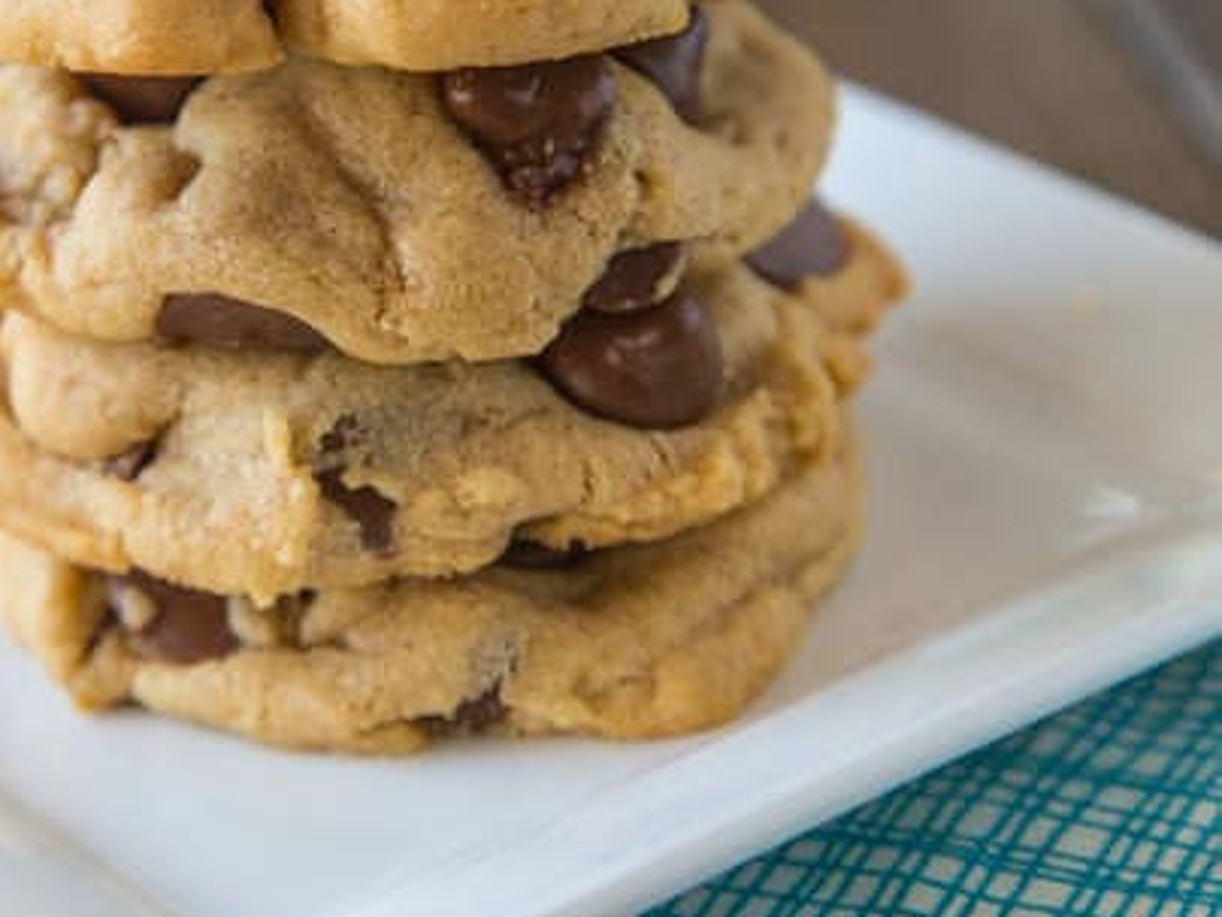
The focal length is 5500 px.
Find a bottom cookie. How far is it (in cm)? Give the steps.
Position in the image: (458, 637)
Endpoints: (46, 667), (839, 576)
Size in pixels = sqrt((839 - 46)**2 + (667 - 576)**2) = 798 px
Physical size ~ 6.0 cm
Distance = focal length * physical size / size in pixels = 5500 * 6.0 / 798 = 41.4 cm
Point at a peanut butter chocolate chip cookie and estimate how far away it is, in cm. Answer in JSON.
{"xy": [373, 443], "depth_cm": 40.8}
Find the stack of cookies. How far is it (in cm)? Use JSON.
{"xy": [400, 243], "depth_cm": 40.0}
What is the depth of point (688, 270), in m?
0.423
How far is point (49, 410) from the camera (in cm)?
41.7
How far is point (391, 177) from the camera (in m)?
0.402
